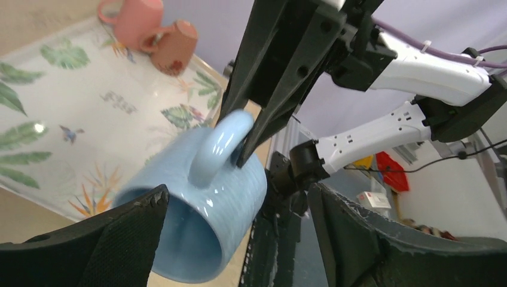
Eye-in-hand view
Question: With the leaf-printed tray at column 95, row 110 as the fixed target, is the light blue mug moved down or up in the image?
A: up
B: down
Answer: A

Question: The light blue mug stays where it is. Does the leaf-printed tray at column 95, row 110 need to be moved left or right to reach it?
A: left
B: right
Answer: B

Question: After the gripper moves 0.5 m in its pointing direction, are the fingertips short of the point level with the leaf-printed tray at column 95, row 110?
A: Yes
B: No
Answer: B

